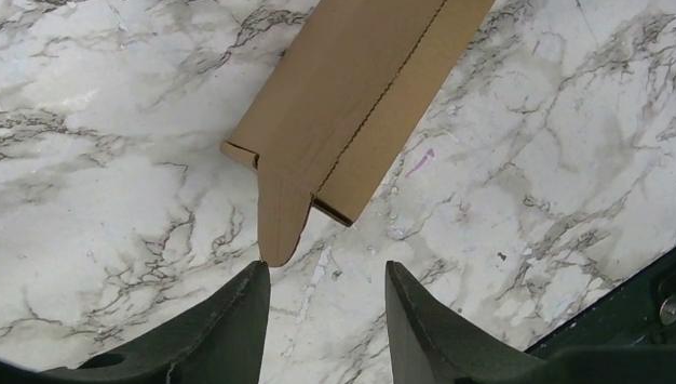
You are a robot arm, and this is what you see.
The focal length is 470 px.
Tell me: point (211, 174) or point (370, 170), which is nearer the camera? point (370, 170)
Point (24, 64) is how far from the camera? Report lengths in mm. 227 millimeters
Could you check if point (456, 18) is closer to the camera than 360 millimeters? yes
Say which is nearer to the lens: point (207, 17) or point (494, 107). point (207, 17)
Please report the distance between the lens and point (108, 209). Report lengths in mm. 250 millimeters
Measure point (494, 107) to point (207, 17), straight line. Report lengths in mm. 199 millimeters
